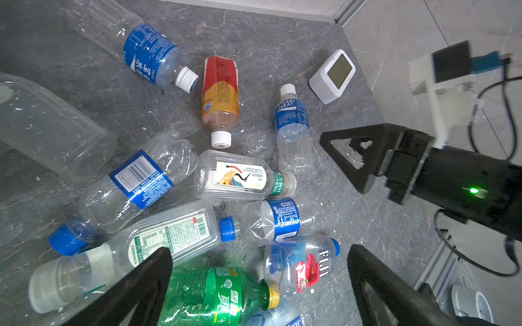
Query: Turn this picture upside down. Is the Fiji bottle at pixel <299, 265> then on the right or left of the green bottle at pixel <215, 293>?
Result: left
Query: If someone wants to set a spoon beside the Fiji bottle at pixel <299, 265> on the same side as the gripper, which side, right or left, in the camera's view should they use?
Result: left
